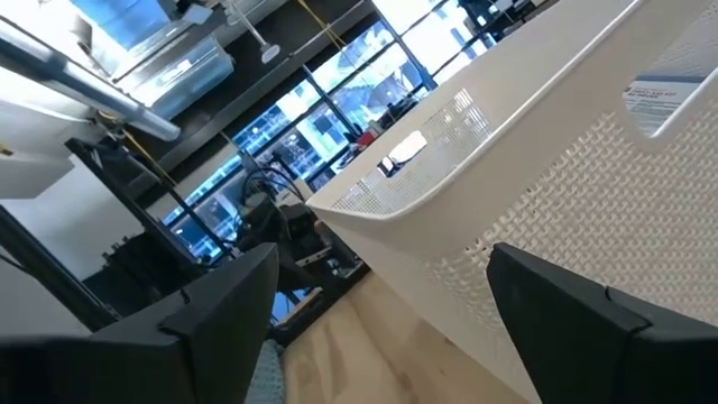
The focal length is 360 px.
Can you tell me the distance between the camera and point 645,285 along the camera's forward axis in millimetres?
162

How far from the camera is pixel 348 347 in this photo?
56.1 centimetres

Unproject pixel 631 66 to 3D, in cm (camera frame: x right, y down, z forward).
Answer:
(10.9, -5.3, 14.3)

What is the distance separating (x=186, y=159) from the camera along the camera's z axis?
4235mm

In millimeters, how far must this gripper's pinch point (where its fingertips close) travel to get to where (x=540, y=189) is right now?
75

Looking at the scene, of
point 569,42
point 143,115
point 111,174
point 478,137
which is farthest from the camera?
point 143,115

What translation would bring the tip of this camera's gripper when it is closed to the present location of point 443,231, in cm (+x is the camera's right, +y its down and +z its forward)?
(2.2, -0.7, 2.7)

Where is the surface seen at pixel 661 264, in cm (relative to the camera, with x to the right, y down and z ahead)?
(13.6, 2.9, 16.2)

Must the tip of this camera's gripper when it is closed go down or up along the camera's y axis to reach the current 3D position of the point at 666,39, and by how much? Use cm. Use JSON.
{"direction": "up", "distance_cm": 8.3}

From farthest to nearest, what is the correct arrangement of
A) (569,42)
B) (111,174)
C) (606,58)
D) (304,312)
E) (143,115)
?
(143,115)
(111,174)
(304,312)
(569,42)
(606,58)

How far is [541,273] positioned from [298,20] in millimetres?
4679

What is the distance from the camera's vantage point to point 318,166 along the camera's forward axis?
171.99 inches

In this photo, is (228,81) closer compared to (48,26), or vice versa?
(48,26)

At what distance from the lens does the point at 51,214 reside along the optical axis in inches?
136.55

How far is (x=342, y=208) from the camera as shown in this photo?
47.9 centimetres

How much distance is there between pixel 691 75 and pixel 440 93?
0.912 feet

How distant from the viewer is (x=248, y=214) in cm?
59.4

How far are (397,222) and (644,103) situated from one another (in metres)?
0.32

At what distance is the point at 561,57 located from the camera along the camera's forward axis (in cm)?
36.9

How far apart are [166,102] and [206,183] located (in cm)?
96.8

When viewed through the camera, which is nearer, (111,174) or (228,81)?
(111,174)

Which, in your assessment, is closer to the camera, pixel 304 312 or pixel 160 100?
pixel 304 312

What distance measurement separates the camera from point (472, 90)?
504 mm

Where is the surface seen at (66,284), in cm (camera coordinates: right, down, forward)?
(-54.4, 15.7, 67.8)

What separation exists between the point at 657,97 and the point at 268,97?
4.33 metres

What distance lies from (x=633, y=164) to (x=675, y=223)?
3.6 cm

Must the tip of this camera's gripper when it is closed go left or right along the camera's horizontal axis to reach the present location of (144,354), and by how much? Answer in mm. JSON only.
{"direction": "left", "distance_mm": 39}
